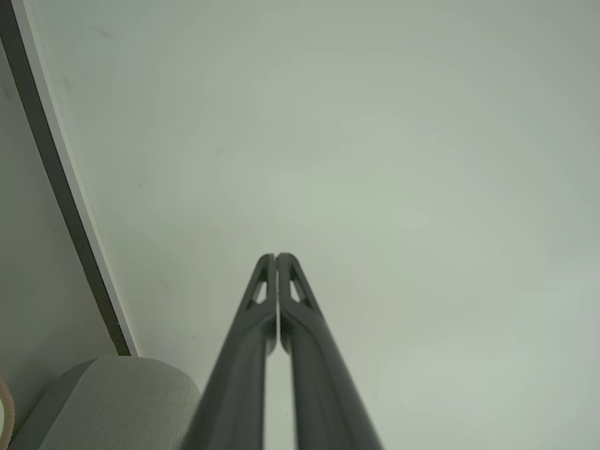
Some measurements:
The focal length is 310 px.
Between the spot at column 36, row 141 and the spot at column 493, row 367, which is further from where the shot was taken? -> spot at column 493, row 367
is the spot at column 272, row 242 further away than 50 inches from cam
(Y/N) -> N.
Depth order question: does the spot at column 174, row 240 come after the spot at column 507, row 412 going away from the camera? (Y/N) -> N.
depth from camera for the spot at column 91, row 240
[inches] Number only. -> 26.9
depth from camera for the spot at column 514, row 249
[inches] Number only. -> 30.0
